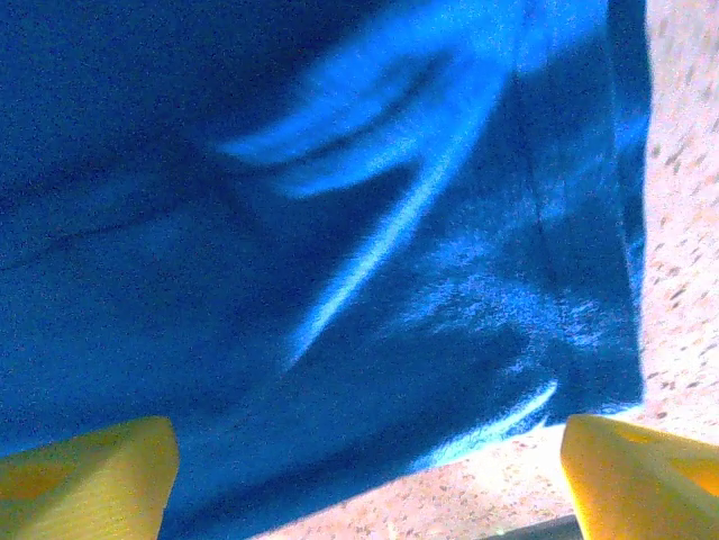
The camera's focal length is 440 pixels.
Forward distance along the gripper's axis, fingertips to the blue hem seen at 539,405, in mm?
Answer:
45 millimetres
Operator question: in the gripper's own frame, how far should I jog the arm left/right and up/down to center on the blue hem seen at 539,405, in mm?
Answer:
right by 59 millimetres, down by 33 millimetres
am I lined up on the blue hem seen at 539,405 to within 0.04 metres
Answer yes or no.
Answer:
no
